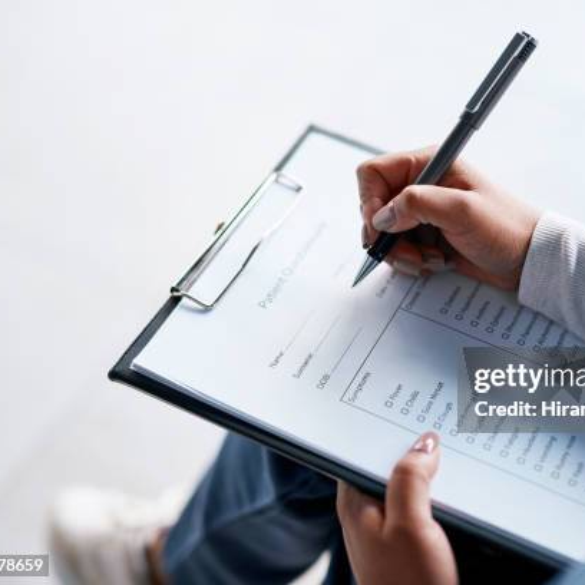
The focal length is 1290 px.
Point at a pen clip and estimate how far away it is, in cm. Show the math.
Position in the image: (499, 76)
Edges: (472, 121), (529, 35)
Size in pixels = √((529 − 472)² + (121 − 35)²) = 103 px
Real size ≈ 4.8 cm
Depth = focal length × real size ÷ size in pixels = 1290 × 4.8 ÷ 103 = 60.1 cm
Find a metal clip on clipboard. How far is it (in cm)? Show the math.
Position in the image: (245, 241)
Edges: (188, 300), (293, 178)
Size in pixels = √((293 − 188)² + (300 − 178)²) = 161 px
Real size ≈ 8.2 cm
Depth = focal length × real size ÷ size in pixels = 1290 × 8.2 ÷ 161 = 65.7 cm
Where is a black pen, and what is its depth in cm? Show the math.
Position in the image: (460, 134)
Edges: (352, 286), (529, 36)
Size in pixels = √((529 − 352)² + (286 − 36)²) = 306 px
Real size ≈ 14.5 cm
Depth = focal length × real size ÷ size in pixels = 1290 × 14.5 ÷ 306 = 61.1 cm
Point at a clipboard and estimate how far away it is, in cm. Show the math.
Position in the image: (280, 443)
Edges: (194, 263), (547, 572)
Size in pixels = √((547 − 194)² + (572 − 263)²) = 469 px
Real size ≈ 21.2 cm
Depth = focal length × real size ÷ size in pixels = 1290 × 21.2 ÷ 469 = 58.3 cm
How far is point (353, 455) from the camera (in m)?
0.573
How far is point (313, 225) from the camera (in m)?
0.662
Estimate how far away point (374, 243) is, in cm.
63.2
